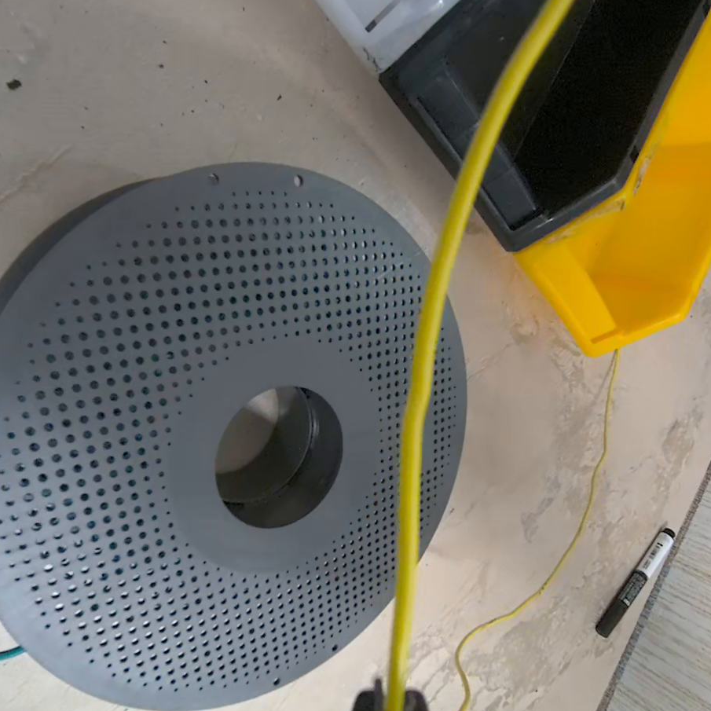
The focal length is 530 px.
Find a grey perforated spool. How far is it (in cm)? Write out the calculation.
Pixel: (127, 423)
Endpoints: (153, 710), (211, 167)
Span in the image = sqrt((211 - 153)**2 + (710 - 167)**2) = 546 px
Physical span ~ 18.2 cm
Distance = focal length * physical span / span in the image = 530 * 18.2 / 546 = 17.7 cm
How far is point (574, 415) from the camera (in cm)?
45.2
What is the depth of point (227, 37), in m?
0.218
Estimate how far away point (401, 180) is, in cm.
28.7
